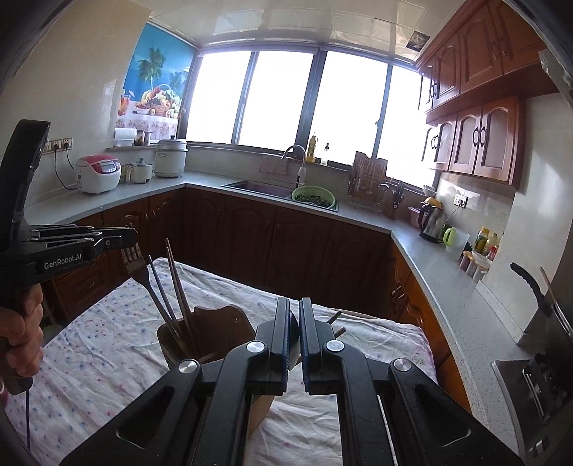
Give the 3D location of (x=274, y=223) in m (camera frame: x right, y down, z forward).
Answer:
(-0.103, -0.141, 1.389)

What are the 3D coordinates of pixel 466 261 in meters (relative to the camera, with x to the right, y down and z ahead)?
(0.872, 0.078, 0.839)

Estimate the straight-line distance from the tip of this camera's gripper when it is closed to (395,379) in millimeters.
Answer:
79

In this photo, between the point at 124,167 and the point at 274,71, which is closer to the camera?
the point at 124,167

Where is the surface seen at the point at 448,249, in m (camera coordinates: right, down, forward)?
(0.893, 0.018, 1.023)

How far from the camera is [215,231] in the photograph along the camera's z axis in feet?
4.933

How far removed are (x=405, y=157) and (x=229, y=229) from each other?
64.32 inches

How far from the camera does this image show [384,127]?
5.436 feet

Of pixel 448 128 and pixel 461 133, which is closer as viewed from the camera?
pixel 461 133

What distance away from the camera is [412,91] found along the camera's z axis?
1.453 meters

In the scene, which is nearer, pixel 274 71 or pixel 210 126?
pixel 274 71

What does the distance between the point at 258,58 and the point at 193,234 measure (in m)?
1.875

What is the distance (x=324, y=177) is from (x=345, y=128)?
1.776ft

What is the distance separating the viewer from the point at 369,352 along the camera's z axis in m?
0.421

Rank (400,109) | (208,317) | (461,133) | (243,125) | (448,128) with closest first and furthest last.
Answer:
(208,317) < (461,133) < (448,128) < (400,109) < (243,125)

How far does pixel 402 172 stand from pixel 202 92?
7.268 ft

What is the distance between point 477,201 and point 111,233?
5.448 ft

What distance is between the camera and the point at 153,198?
114.4 centimetres

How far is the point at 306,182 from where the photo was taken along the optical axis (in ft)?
5.734

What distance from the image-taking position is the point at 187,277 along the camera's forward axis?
545mm

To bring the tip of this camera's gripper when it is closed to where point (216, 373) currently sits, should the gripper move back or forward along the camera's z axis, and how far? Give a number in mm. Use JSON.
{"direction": "back", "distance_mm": 62}

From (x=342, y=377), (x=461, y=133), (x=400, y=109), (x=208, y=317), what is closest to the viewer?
(x=342, y=377)

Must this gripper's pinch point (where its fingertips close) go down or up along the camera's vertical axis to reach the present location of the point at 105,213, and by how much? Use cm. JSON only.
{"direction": "up", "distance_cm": 20.2}

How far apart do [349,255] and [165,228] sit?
1241mm

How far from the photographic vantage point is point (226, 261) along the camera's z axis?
1.577 metres

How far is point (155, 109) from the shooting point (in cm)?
149.6

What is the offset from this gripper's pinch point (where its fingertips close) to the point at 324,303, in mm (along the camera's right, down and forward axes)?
(234, 363, 1378)
